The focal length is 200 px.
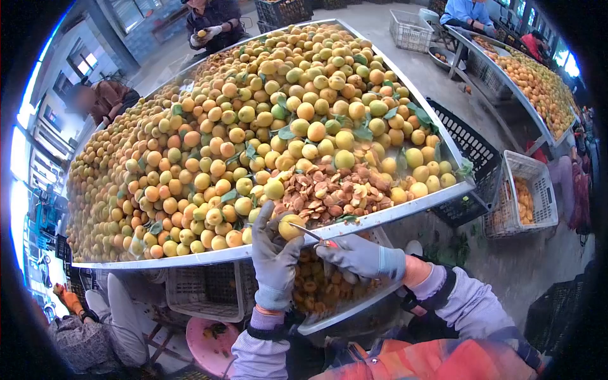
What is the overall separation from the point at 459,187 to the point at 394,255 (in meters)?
0.26

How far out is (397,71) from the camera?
1.663 ft

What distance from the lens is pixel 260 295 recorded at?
0.26m

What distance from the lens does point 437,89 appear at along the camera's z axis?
47.79 inches

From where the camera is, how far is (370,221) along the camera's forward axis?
352mm

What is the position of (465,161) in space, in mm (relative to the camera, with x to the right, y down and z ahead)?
(396, -72, 366)

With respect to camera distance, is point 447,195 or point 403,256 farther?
point 447,195

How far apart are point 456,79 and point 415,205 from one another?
5.915 feet

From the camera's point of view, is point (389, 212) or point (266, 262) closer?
point (266, 262)

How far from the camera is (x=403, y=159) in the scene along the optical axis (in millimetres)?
412

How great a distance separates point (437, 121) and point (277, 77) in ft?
1.62

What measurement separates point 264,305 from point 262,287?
0.099ft

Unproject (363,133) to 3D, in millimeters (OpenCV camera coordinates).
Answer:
(132, -133, 434)

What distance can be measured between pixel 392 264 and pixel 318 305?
1.450ft

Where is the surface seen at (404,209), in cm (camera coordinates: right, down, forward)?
(19.2, 3.8, 35.1)

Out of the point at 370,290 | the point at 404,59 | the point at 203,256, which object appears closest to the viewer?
the point at 203,256

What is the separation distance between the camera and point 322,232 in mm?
359

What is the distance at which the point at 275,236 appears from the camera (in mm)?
315

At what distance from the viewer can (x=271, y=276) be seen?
0.26m

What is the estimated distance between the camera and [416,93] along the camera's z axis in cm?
47.4

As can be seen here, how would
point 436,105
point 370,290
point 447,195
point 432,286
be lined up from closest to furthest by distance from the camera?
point 432,286
point 447,195
point 370,290
point 436,105

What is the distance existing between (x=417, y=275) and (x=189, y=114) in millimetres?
762

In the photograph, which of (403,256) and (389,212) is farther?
(389,212)
